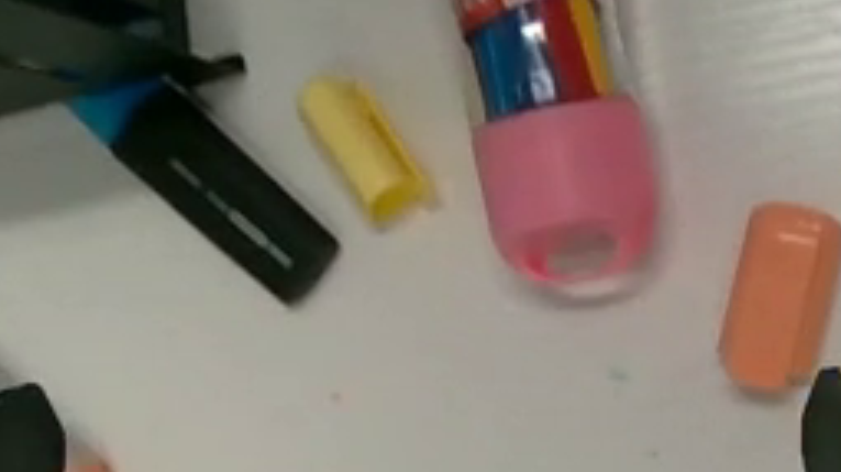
Planning a pinch grasp on the orange cap at pixel <793, 252>: how wide is it? Measure in cm. A rough figure will do. Spell it out. Two centimetres.
Estimate the distance between the camera and the orange cap at pixel <793, 252>. Measure in cm. A rough figure will do. Spell it out. Thirty-one centimetres.
How long does the orange cap at pixel <793, 252> measure from end to end? Measure in cm. A rough figure will do. Spell it out. Four centimetres.
